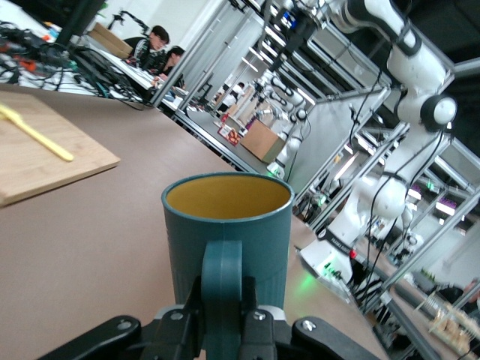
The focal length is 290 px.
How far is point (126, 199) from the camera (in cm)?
57.4
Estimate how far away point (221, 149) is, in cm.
222.7
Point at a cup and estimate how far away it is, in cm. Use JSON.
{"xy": [241, 235], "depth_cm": 14.5}
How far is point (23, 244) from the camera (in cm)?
33.0
